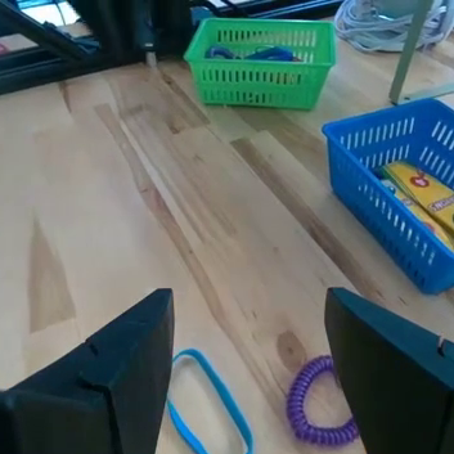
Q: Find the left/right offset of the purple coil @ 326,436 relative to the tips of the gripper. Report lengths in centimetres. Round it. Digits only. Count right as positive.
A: 5
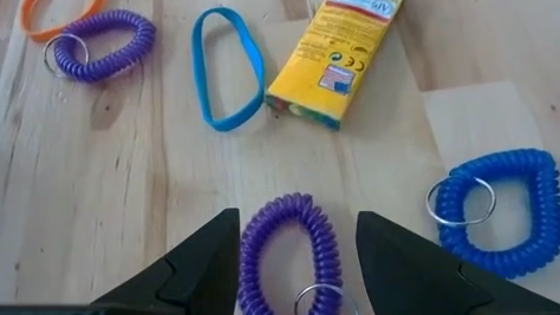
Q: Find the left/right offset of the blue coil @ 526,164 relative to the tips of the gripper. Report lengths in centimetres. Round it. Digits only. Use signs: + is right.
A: 9
